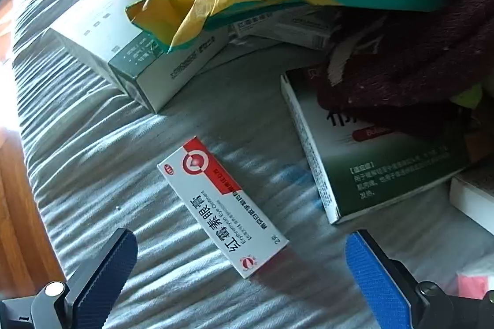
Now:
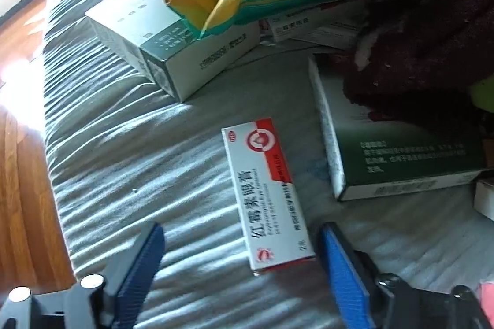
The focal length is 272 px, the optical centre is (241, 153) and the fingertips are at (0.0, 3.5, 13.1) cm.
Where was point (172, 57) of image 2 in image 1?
[142, 73]
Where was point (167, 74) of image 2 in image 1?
[138, 88]
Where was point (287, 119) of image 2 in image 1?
[258, 124]
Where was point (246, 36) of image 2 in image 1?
[214, 39]
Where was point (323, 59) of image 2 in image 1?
[295, 76]
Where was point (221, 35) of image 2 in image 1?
[190, 46]
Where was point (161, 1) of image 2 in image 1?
[125, 15]
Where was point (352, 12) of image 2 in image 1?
[320, 12]
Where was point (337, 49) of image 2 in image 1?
[306, 57]
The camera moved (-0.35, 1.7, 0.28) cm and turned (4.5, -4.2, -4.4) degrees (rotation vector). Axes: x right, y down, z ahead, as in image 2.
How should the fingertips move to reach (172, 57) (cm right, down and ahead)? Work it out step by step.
Same point in image 1: (142, 73)
Lens distortion: noticeable, but triangulation still works here
With the camera's turn undone = (142, 73) rotated by (-4.5, 4.2, 4.4) degrees = (171, 91)
Disparity in y = 91 − 57 = 34 px
Pixels from centre = 91 − 153 = -62 px
Depth = (focal length × move down − pixels from centre × move ahead) ÷ disparity = (272 × 1.7 − (-62) × 0.28) ÷ 34 = (462.4 − (-17.36)) ÷ 34 = 479.76 ÷ 34 = 14.1 cm
Right of the camera ≈ -3.8 cm
Down from the camera ≈ -5.4 cm
Offset = (right, down, depth) − fingertips = (-3.8, -5.4, 14.1) − (0.0, 3.5, 13.1) = (-3.8, -8.9, 1.0) cm
Between the fingers? no
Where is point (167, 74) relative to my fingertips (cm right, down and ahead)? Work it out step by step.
Same point in image 1: (138, 88)
Lens distortion: small
With the camera's turn undone = (138, 88) rotated by (-4.5, 4.2, 4.4) degrees = (166, 105)
Disparity in y = 105 − 74 = 31 px
Pixels from centre = 105 − 153 = -48 px
Depth = (focal length × move down − pixels from centre × move ahead) ÷ disparity = (272 × 1.7 − (-48) × 0.28) ÷ 31 = (462.4 − (-13.44)) ÷ 31 = 475.84 ÷ 31 = 15.3 cm
Right of the camera ≈ -4.4 cm
Down from the camera ≈ -4.7 cm
Offset = (right, down, depth) − fingertips = (-4.4, -4.7, 15.3) − (0.0, 3.5, 13.1) = (-4.4, -8.2, 2.2) cm
Between the fingers? no
